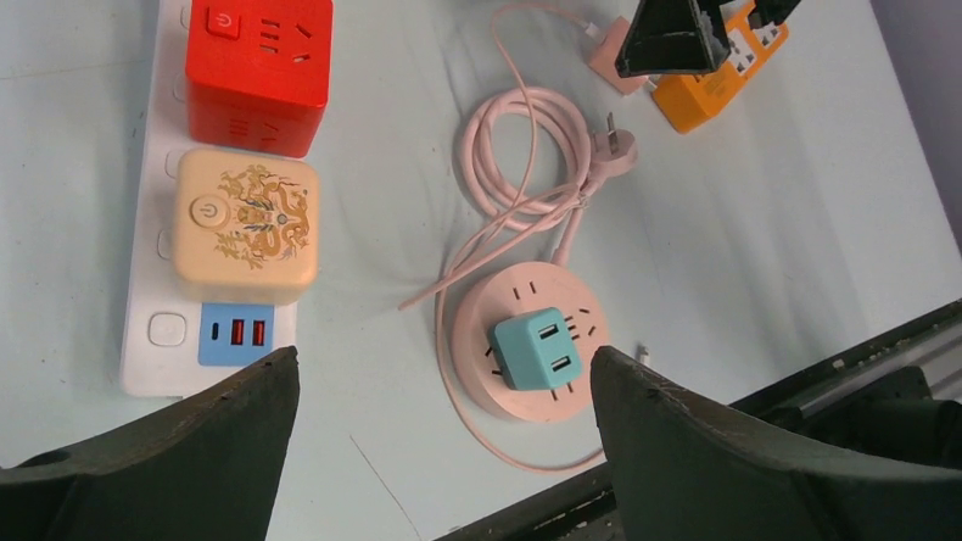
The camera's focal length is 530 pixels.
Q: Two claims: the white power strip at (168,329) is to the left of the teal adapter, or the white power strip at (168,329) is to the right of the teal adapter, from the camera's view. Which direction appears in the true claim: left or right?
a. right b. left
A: b
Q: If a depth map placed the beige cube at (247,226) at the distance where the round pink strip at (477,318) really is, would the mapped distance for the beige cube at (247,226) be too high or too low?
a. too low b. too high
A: b
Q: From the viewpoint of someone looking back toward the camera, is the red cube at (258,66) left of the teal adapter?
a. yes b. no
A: b
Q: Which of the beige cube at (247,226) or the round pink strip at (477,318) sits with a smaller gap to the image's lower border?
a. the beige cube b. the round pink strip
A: b
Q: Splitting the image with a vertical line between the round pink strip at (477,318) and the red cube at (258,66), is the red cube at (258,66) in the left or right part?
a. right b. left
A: b
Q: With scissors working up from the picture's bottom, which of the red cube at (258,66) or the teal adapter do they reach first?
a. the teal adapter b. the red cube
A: a
